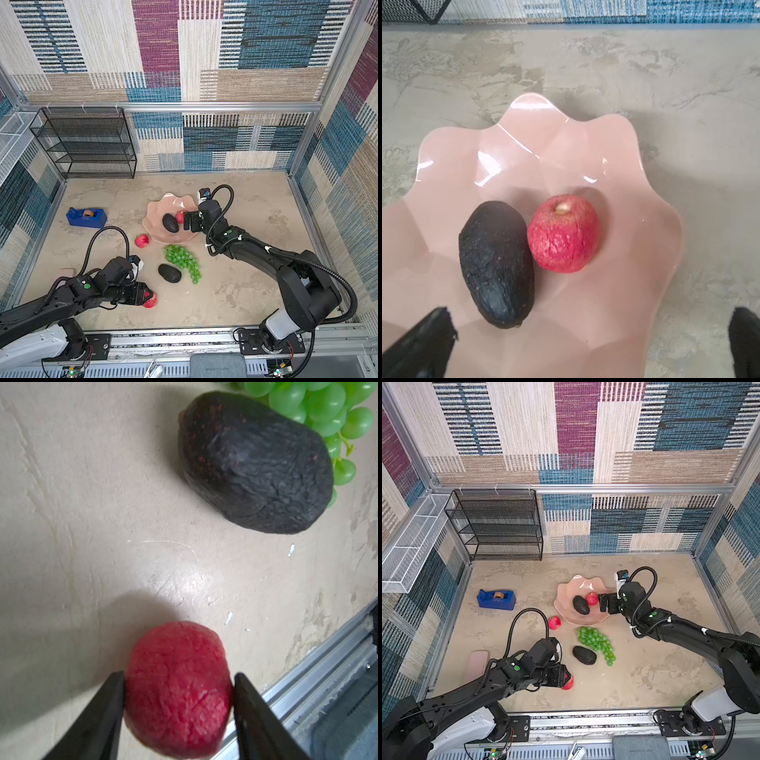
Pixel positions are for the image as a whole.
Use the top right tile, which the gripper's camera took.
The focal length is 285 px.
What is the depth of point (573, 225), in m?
0.206
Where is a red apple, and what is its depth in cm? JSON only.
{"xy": [563, 234], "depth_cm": 20.5}
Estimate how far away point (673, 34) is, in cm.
37.1
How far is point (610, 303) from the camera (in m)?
0.205
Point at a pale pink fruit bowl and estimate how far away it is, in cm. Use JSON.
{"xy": [541, 145], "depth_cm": 27.7}
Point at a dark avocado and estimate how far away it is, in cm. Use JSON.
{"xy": [496, 262], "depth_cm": 20.4}
